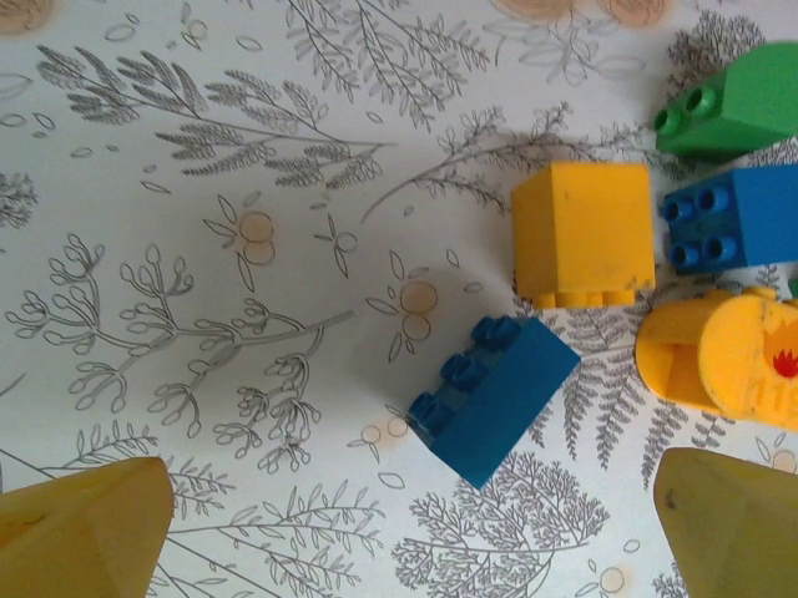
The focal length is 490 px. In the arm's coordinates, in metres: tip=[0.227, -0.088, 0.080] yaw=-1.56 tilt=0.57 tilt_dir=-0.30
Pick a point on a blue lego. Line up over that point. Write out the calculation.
Blue lego: at (500, 383)
Where the gripper would land: (372, 421)
Gap right in the picture: about 0.032 m
Gap up in the picture: about 0.015 m
Picture right, in the arm's axes = (cos(yaw), sin(yaw)) = (cos(-1.56), sin(-1.56)) = (0.011, -1.000)
Picture up, in the arm's axes = (-sin(yaw), cos(yaw)) = (1.000, 0.011)
Move = gap right * picture right + gap up * picture up = 0.032 * (0.011, -1.000) + 0.015 * (1.000, 0.011) = (0.015, -0.032) m
Target = tip + move = (0.227, -0.088) + (0.015, -0.032) = (0.242, -0.120) m
Distance to move = sqrt(0.015^2 + (-0.032)^2) = 0.035 m
Lined up before the move (within 0.02 m)? 0.035 >= 0.02, so no
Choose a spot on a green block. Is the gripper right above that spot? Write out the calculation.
Green block: at (741, 111)
Where the gripper would land: (372, 421)
Gap right in the picture: about 0.115 m
Gap up in the picture: about 0.098 m
Picture right, in the arm's axes = (cos(yaw), sin(yaw)) = (cos(-1.56), sin(-1.56)) = (0.011, -1.000)
Picture up, in the arm's axes = (-sin(yaw), cos(yaw)) = (1.000, 0.011)
Move = gap right * picture right + gap up * picture up = 0.115 * (0.011, -1.000) + 0.098 * (1.000, 0.011) = (0.099, -0.114) m
Target = tip + move = (0.227, -0.088) + (0.099, -0.114) = (0.326, -0.202) m
Distance to move = sqrt(0.099^2 + (-0.114)^2) = 0.151 m
Lined up (within 0.02 m)? 0.151 >= 0.02, so no
